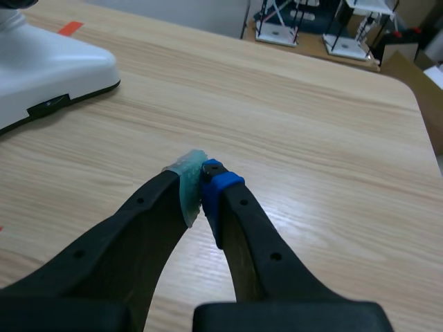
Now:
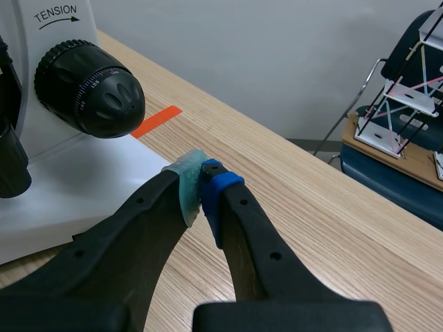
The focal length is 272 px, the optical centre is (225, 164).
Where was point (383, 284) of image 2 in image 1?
[272, 92]
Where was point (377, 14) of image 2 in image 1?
out of view
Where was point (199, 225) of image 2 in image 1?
[129, 90]
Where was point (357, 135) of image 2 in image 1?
[257, 37]
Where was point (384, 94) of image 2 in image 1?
out of view
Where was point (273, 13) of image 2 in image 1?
out of view
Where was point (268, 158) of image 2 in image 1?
[170, 40]
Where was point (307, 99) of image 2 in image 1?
[207, 19]
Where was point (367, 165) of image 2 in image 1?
hidden
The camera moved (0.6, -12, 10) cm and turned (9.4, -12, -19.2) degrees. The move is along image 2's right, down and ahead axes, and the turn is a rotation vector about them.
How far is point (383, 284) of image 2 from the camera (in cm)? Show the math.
Match in image 1: (272, 92)
Lens distortion: small
Corrected for the turn = (272, 92) rotated by (-9.4, 12, 19.2) degrees = (346, 164)
Disparity in y = 164 - 284 = -120 px
Pixels from centre = 164 - 164 = 0 px
Depth = (focal length * move down - pixels from centre * move ahead) / disparity = (272 * (-12) - 0 * 10) / (-120) = (-3264 - 0) / (-120) = -3264 / (-120) = 27.2 cm
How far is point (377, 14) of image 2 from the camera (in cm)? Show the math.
Match in image 1: out of view, so can't triangulate
Depth ~ 95.5 cm
